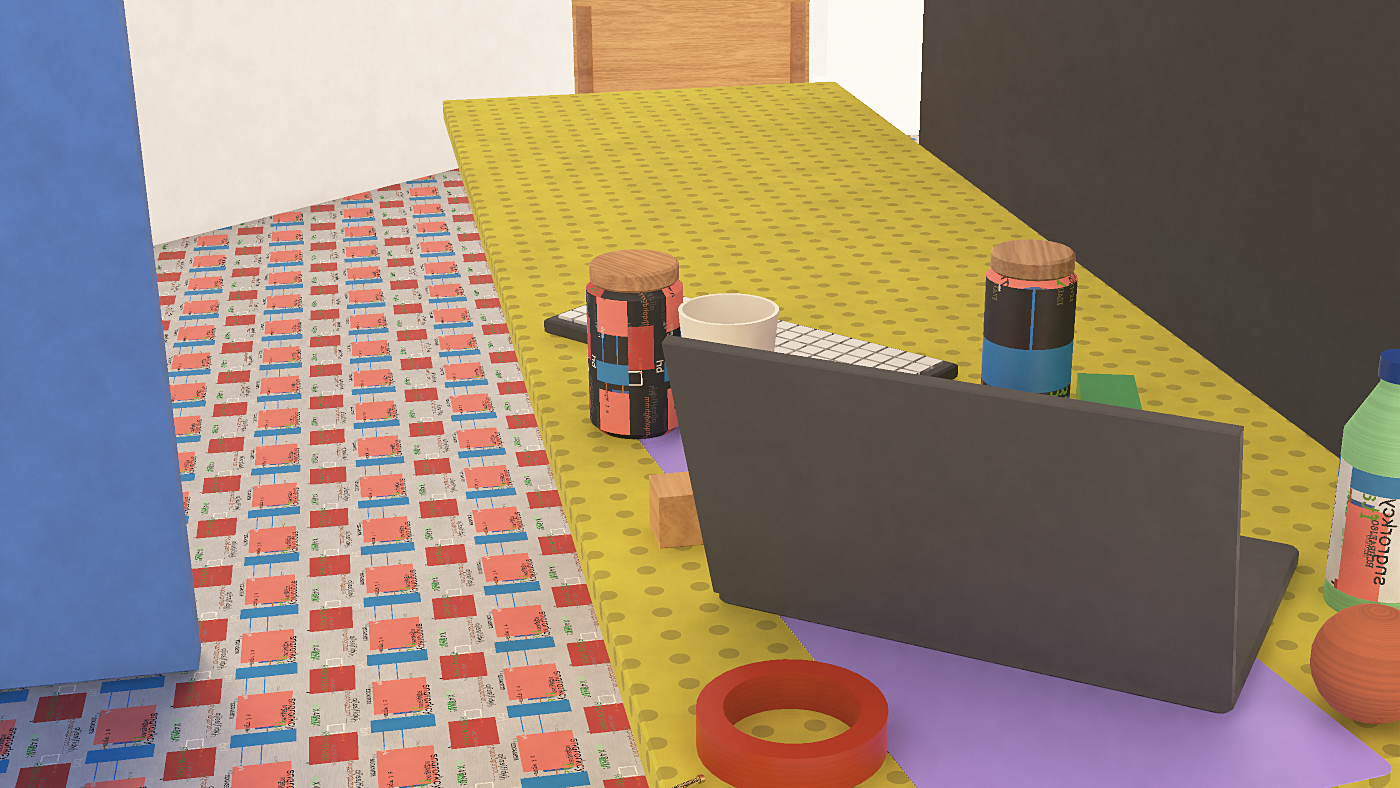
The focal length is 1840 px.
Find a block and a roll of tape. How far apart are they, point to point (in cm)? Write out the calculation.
Block: at (673, 510), depth ≈ 124.5 cm
Roll of tape: at (791, 760), depth ≈ 96.3 cm
Offset in the image plane ≈ 13.1 cm
Depth offset = 124.5 − 96.3 = 28.2 cm
Total distance = √(offset in the image plane² + depth offset²) = √(13.1² + 28.2²) = 31.1 cm
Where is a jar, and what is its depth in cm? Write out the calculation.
Position in the image: (1030, 317)
Edges: (984, 314), (1074, 320)
Apparent span = √((1074 − 984)² + (320 − 314)²) = 90 px
Actual span ≈ 6.7 cm
Distance from the camera = focal length × actual span / apparent span = 1840 × 6.7 / 90 = 137.0 cm
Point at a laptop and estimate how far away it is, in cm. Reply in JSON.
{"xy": [979, 520], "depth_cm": 103.3}
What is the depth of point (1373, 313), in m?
1.583
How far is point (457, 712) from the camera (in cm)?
258.4
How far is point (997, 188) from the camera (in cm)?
247.9
